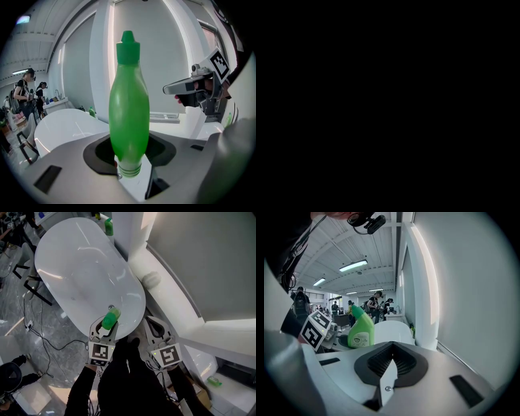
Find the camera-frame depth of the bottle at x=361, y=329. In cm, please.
15 cm.
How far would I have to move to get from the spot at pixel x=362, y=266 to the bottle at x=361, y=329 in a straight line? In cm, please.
301 cm.
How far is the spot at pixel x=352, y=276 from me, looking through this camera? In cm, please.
239 cm.
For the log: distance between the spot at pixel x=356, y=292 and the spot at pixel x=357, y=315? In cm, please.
471 cm.
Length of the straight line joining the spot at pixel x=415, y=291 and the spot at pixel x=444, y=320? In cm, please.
42 cm.
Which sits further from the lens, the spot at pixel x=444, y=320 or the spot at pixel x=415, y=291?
The spot at pixel x=415, y=291.
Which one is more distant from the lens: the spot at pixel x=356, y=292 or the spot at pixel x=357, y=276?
The spot at pixel x=356, y=292.
